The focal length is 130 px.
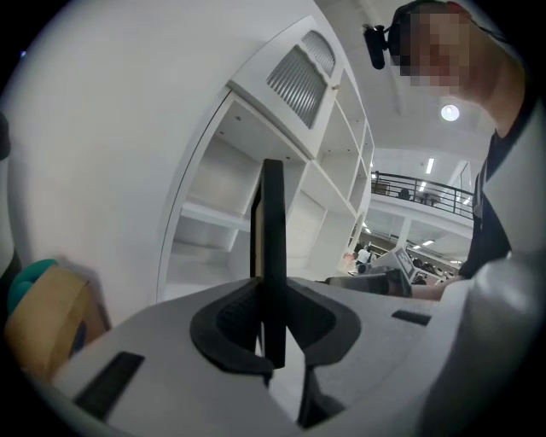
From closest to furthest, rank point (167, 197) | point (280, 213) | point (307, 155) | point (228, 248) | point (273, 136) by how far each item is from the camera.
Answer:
point (280, 213)
point (167, 197)
point (273, 136)
point (307, 155)
point (228, 248)

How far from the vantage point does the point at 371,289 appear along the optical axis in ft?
0.43

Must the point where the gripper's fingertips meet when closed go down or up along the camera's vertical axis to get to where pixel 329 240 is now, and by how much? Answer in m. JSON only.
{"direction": "down", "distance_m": 0.126}

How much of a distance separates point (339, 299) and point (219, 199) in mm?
495

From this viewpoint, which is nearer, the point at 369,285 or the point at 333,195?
the point at 369,285

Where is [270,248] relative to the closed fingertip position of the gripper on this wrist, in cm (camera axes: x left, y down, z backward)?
(1.0, -2.9, 1.4)

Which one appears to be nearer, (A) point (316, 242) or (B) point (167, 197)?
(B) point (167, 197)

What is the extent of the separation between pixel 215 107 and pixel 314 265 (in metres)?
1.08

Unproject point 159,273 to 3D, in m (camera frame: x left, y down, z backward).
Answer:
(0.224, 0.112, -0.194)

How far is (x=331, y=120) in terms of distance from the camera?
0.50 meters

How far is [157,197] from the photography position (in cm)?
17.8

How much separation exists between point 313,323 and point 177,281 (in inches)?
16.33

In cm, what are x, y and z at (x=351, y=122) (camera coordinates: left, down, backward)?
(-55.5, -66.9, -69.8)

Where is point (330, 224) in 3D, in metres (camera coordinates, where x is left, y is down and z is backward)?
(-0.459, 0.060, -0.973)

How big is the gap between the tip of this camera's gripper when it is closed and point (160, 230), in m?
0.22

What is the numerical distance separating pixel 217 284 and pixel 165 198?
33.6 centimetres

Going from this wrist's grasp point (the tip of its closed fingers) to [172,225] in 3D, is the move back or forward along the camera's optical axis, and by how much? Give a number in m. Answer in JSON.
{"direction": "forward", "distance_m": 0.086}

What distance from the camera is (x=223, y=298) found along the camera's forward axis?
0.07 meters

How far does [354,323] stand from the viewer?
0.04m

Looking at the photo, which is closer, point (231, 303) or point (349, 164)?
point (231, 303)

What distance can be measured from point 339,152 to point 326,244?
672 millimetres

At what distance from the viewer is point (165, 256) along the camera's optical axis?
0.20 m

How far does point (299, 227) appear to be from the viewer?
0.85 meters

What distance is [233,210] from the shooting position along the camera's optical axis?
1.712 ft

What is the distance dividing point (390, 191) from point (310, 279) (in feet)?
16.44

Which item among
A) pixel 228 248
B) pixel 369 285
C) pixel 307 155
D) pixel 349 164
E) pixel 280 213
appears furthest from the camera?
pixel 349 164

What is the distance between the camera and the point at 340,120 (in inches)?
18.67
